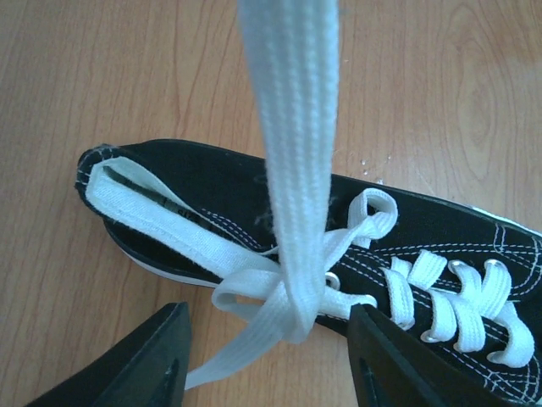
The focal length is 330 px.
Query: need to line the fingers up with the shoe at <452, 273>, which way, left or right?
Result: right
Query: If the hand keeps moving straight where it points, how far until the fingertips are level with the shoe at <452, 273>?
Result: around 1.7 inches
